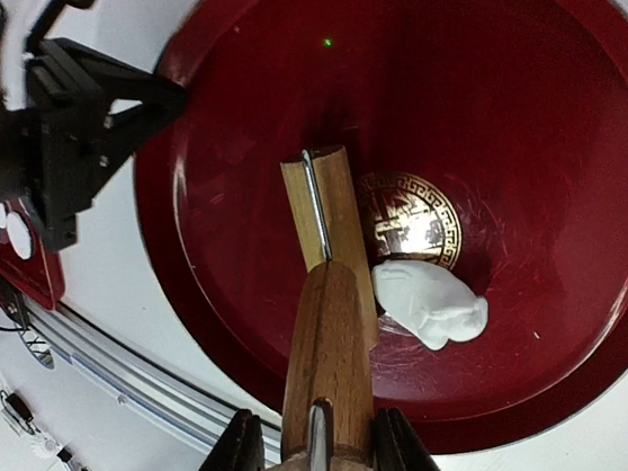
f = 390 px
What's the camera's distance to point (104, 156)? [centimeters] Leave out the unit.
17.0
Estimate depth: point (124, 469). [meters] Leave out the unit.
0.504
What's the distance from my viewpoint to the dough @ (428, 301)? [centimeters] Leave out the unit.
18.1
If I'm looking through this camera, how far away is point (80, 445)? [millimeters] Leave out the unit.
558
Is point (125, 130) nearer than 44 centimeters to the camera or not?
Yep.
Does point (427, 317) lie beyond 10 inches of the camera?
Nope.
